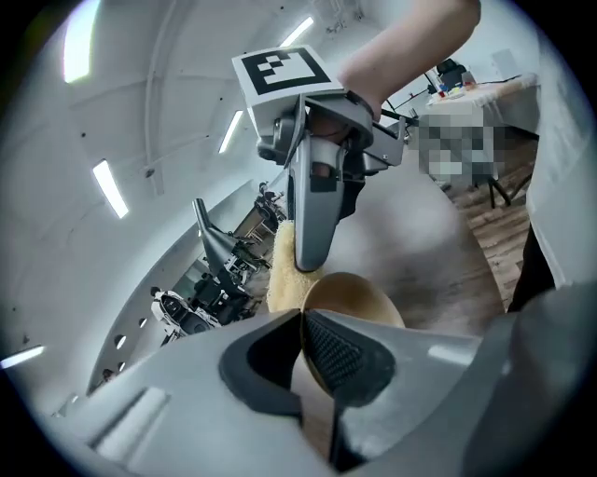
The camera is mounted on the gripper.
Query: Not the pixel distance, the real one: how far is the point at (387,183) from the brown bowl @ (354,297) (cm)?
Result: 59.2 cm
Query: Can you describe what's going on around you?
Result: I'm in a bright indoor room with a white ceiling and long lights, and my jaws are at a round tan object like a bowl or cup. Another hand-held gripper, with a person's arm behind it, is holding something fuzzy and pale yellow next to it. Further back there are a covered table and some dark equipment.
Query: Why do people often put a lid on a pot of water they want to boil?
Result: A lid traps heat and steam, so the water comes to a boil faster.
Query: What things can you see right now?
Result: I can see two grippers, a round tan object, a fuzzy yellow item, a person's arm, a covered table, ceiling lights and a wood-look floor.
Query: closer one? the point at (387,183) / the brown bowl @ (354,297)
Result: the brown bowl @ (354,297)
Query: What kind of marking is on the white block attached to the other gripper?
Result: It has a black and white square marker pattern, like a fiducial tag.
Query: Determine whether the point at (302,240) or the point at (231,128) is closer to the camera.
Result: the point at (302,240)
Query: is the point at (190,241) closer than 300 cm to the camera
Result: no
